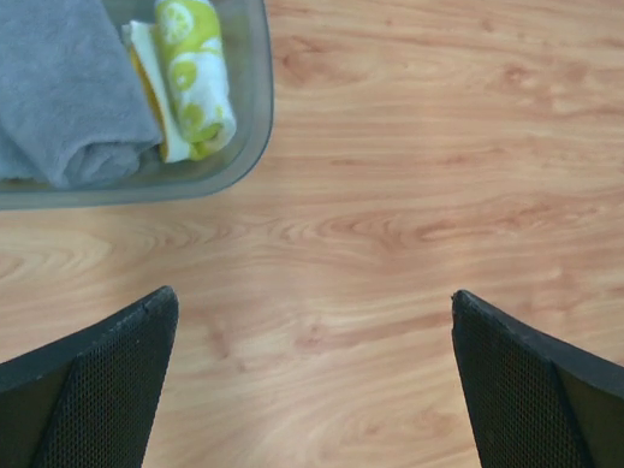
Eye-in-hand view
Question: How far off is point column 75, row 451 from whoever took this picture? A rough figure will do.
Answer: about 3 inches

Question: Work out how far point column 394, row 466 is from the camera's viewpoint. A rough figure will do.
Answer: about 18 inches

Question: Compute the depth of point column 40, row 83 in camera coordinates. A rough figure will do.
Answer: about 12 inches

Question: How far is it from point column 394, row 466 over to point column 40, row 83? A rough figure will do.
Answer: about 18 inches

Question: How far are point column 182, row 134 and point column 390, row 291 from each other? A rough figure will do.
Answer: about 10 inches

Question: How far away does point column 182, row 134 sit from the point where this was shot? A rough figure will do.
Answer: about 16 inches

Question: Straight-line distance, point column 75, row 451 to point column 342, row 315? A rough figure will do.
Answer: about 15 inches

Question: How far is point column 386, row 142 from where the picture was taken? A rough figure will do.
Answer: about 20 inches

